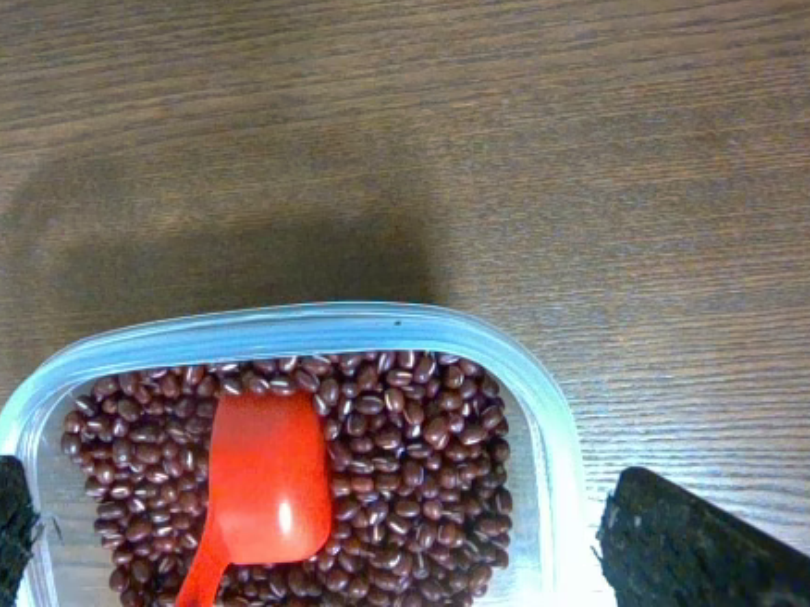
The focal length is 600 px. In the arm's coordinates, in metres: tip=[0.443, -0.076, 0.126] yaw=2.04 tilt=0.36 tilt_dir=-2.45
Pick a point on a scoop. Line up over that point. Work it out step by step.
Scoop: at (267, 526)
Going straight down, the gripper lands at: (350, 373)
Offset right in the image ≈ -0.023 m
Offset up in the image ≈ -0.042 m
Image right, in the arm's axes = (cos(yaw), sin(yaw)) = (cos(2.04), sin(2.04)) = (-0.452, 0.892)
Image up, in the arm's axes = (-sin(yaw), cos(yaw)) = (-0.892, -0.452)
Move = offset right × image right + offset up × image up = -0.023 × (-0.452, 0.892) + (-0.042) × (-0.892, -0.452) = (0.048, -0.002) m
New position = tip + move = (0.443, -0.076) + (0.048, -0.002) = (0.491, -0.078) m
Length of the move = √(0.048² + (-0.002)²) = 0.048 m
Lined up already (within 0.02 m)? 0.048 ≥ 0.02, so no
